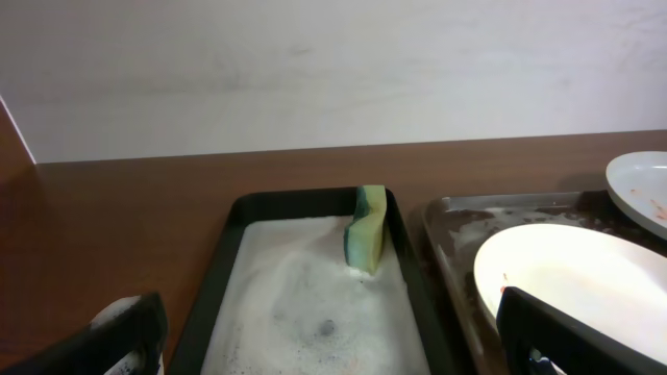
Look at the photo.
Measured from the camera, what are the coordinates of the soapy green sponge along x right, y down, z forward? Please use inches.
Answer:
(1.2, 1.6, 12.9)
